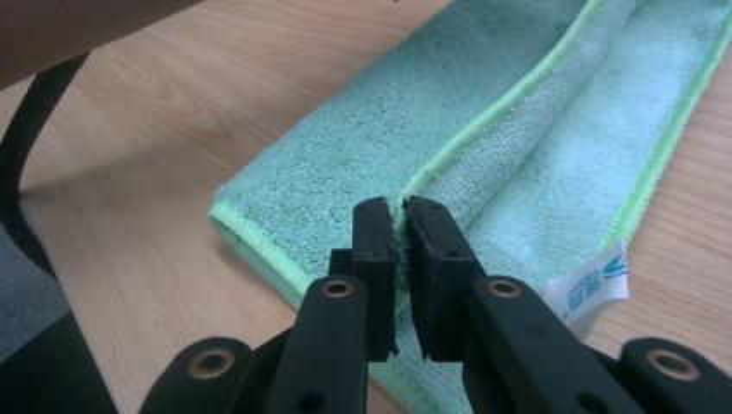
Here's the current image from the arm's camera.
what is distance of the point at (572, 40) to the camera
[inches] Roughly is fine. 6 in or so.
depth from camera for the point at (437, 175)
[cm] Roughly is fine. I'd say 11 cm.
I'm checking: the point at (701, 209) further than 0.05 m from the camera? yes
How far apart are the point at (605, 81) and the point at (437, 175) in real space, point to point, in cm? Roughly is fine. They're about 10 cm apart.
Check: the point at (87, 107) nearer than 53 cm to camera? yes
